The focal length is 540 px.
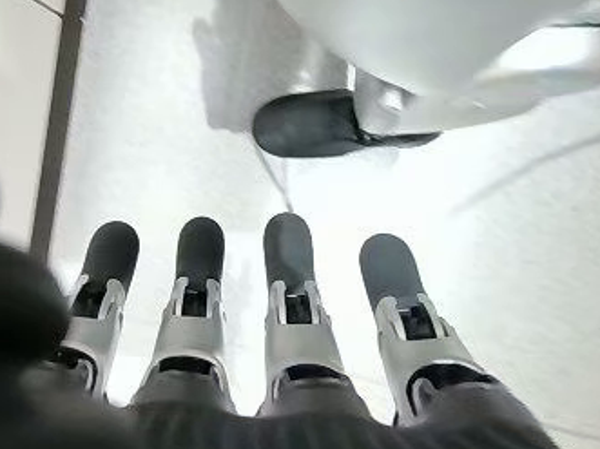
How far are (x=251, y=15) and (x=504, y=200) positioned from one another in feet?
0.958

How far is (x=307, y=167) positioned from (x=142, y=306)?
0.746ft

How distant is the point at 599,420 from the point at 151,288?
44.1 cm

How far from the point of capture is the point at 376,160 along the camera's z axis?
537mm

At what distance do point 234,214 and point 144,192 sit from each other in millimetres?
98

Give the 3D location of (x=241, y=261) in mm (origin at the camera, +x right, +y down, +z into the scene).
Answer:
(-60, 39, 549)

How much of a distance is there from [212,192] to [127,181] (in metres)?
0.091

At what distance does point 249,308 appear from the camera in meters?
0.553

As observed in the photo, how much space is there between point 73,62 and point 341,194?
0.297m

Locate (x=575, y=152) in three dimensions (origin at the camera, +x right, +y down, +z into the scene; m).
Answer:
(0.236, -0.062, 0.529)

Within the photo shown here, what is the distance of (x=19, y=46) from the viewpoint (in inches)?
15.33

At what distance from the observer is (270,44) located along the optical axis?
52.8 cm

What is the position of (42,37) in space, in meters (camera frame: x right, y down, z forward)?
(-0.211, -0.156, 0.419)

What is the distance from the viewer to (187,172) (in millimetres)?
540

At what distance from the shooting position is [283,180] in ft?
1.774

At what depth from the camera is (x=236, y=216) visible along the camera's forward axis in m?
0.545

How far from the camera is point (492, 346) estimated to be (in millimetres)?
546

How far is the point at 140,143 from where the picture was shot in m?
0.535
